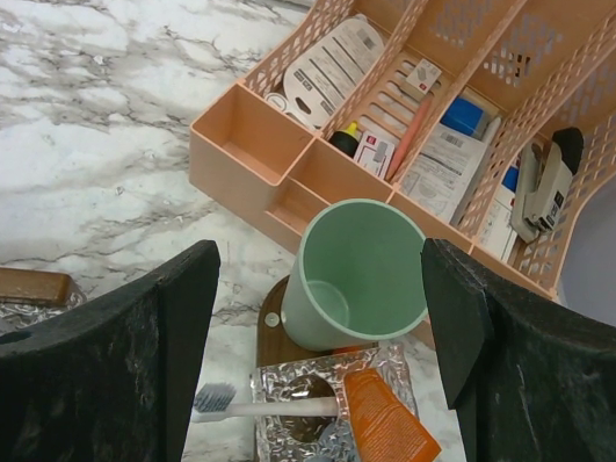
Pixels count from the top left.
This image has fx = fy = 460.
<question>Which of the white toothbrush and the mint green cup has the smaller distance to the fingertips?</question>
<answer>The white toothbrush.</answer>
<question>is the gripper right of the orange tube near column 391, row 438</question>
<answer>No.</answer>
<question>I'd like the distance from the camera to the orange tube near column 391, row 438.</question>
<answer>24 cm.</answer>
